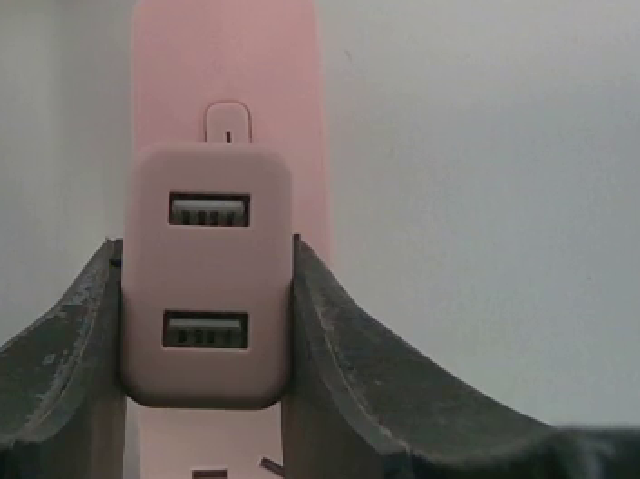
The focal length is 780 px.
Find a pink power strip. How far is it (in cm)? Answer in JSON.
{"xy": [227, 68], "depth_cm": 18.0}
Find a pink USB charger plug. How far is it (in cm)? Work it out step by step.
Location: (205, 269)
Edges: (204, 406), (210, 143)
Apparent size = √((210 - 204)² + (406 - 143)²) = 263 px
Real size ≈ 3.9 cm
Depth = focal length × real size / apparent size = 780 × 3.9 / 263 = 11.6 cm
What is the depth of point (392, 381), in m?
0.08
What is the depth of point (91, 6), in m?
0.21
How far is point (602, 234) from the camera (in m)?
0.20
